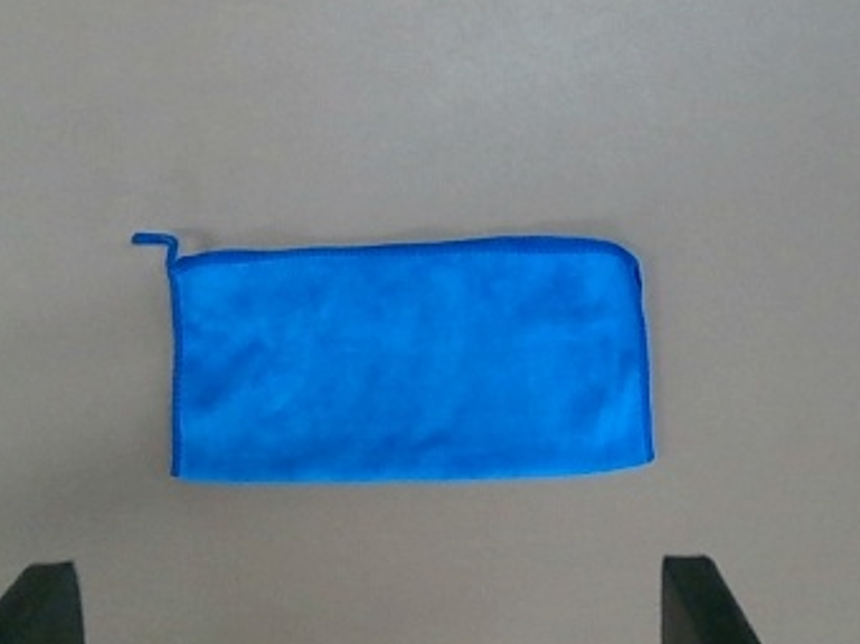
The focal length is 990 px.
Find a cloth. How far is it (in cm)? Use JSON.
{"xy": [445, 361], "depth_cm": 61.4}
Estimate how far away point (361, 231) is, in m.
0.609
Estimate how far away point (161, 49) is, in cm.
59.8
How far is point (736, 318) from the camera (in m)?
0.615
